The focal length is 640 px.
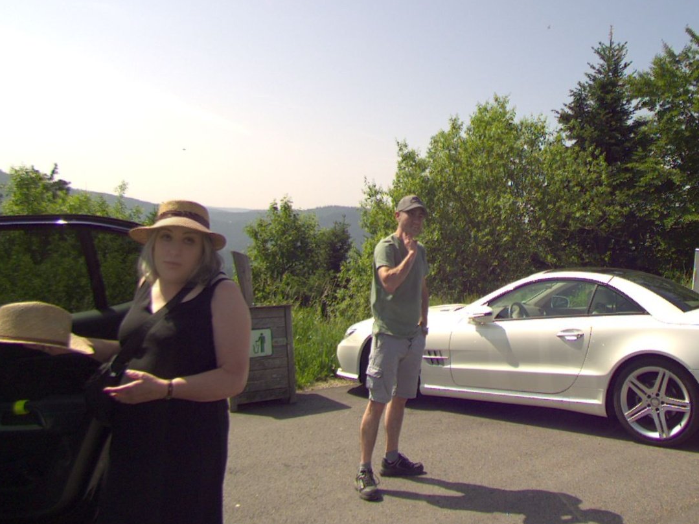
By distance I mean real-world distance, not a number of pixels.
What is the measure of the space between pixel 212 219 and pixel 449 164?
16.3m

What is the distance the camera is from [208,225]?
7.45 feet

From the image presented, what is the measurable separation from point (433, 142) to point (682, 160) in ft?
27.5

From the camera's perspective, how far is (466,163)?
743 inches

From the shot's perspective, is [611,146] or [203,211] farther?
[611,146]

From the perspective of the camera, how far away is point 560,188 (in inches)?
710

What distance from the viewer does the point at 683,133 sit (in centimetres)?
1954

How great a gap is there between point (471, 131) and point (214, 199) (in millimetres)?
17152

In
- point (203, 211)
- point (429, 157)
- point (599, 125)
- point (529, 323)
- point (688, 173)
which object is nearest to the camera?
point (203, 211)

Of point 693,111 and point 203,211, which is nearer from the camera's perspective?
point 203,211

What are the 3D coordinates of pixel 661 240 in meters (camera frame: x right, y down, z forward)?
(11.98, -0.78, 23.38)

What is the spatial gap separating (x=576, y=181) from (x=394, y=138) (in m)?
5.43

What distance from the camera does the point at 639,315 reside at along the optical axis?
4829 mm

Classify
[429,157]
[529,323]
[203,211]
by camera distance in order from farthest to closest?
[429,157], [529,323], [203,211]

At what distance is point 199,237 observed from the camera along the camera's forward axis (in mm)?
2154

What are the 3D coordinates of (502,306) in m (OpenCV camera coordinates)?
(1.46, 0.41, 5.98)

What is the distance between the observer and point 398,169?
21.9 m

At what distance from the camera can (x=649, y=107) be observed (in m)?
19.4

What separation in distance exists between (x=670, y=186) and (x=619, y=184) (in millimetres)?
1597

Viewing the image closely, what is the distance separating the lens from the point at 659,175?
17.6 meters

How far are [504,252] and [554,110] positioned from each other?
5.65 metres

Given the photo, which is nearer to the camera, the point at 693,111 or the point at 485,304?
the point at 485,304

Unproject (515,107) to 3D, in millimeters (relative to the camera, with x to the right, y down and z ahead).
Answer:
(4703, -4180, 17591)
